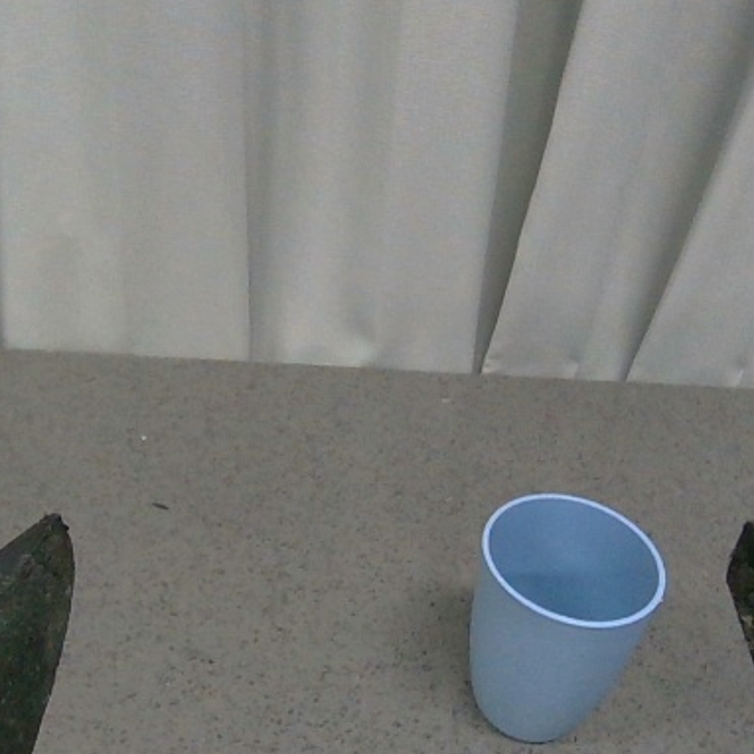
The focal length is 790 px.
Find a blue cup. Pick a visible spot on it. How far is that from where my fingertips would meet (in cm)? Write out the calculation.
Where the fingertips would meet: at (402, 544), depth ≈ 10.2 cm
Blue cup: at (571, 577), depth ≈ 39.4 cm
Forward = object depth − fingertip depth = 39.4 − 10.2 = 29.2 cm
Right of the fingertips ≈ 11.5 cm
Down from the fingertips ≈ 7.0 cm
Straight-line distance = √(forward² + right² + down²) = √(29.2² + 11.5² + 7.0²) = 32.2 cm
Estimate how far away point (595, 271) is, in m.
0.613
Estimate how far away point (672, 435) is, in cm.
61.6
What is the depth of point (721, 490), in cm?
56.2
